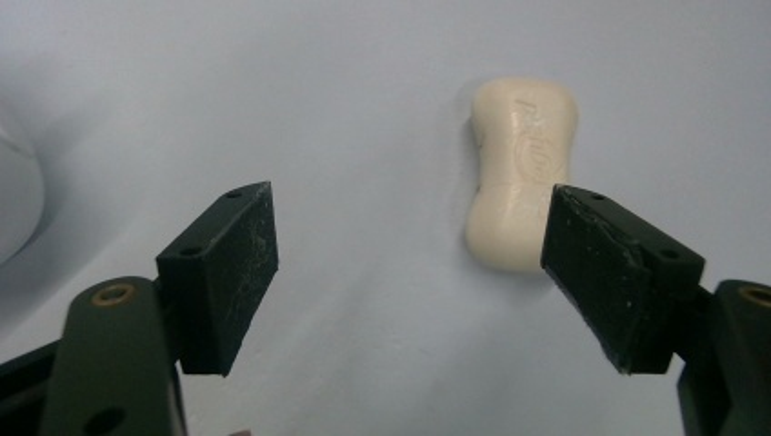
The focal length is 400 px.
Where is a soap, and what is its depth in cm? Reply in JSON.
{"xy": [522, 111], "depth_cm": 17.6}
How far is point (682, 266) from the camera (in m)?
0.070
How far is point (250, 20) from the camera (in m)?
0.218
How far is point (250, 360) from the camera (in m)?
0.175
